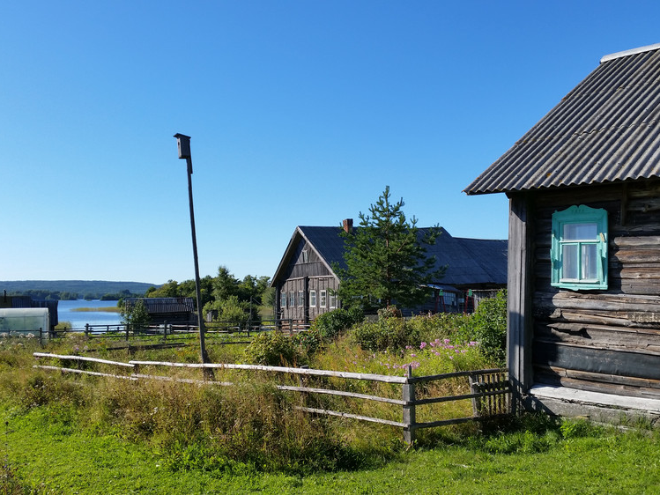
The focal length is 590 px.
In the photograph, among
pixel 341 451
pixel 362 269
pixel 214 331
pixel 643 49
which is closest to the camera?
pixel 341 451

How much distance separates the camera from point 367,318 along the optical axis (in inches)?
882

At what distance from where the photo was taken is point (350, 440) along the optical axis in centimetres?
881

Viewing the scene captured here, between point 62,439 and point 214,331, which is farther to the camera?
point 214,331

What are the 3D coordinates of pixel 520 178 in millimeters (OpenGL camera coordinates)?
(3442, 1252, -10831)

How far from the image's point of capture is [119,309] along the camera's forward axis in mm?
55172

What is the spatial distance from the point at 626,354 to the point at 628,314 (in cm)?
67

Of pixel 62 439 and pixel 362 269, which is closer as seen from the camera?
pixel 62 439

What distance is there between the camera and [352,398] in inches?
407

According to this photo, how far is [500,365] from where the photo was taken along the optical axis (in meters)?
11.9

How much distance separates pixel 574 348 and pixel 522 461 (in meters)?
3.15

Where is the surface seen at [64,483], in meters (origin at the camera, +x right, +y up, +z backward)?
(-3.43, -3.05, -7.51)

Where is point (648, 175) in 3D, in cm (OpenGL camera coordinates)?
(486, 110, -922)

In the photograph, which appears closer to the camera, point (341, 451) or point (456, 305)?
point (341, 451)

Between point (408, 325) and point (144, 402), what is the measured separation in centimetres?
917

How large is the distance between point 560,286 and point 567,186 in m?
1.84

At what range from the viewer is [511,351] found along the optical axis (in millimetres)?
11069

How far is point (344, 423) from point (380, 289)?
673 inches

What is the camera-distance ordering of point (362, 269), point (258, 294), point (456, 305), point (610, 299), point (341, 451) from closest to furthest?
point (341, 451) → point (610, 299) → point (362, 269) → point (456, 305) → point (258, 294)

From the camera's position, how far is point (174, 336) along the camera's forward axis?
37405 mm

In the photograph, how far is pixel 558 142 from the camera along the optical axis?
11.6 m

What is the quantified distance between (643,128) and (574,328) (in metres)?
3.76

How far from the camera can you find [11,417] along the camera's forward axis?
11515mm
